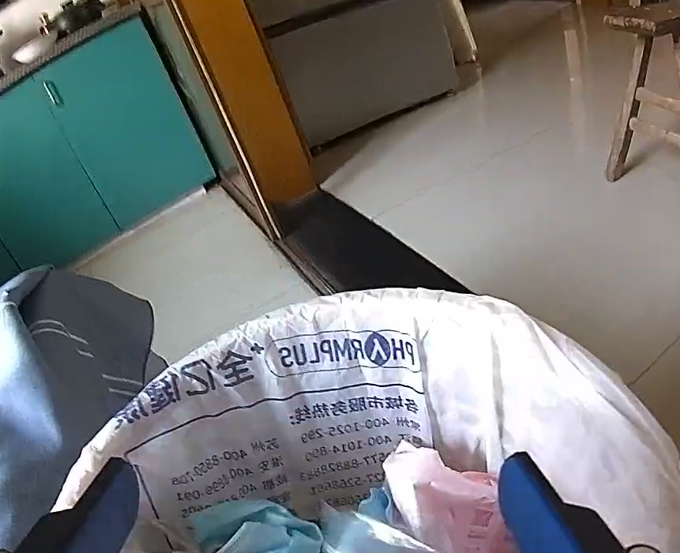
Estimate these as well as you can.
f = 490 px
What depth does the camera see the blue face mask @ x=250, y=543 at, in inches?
8.9
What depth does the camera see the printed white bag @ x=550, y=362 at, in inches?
7.6
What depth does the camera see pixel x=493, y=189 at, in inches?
48.5
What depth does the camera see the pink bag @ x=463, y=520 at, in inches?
9.7
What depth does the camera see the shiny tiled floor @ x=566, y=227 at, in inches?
40.3
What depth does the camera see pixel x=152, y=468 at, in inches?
9.5
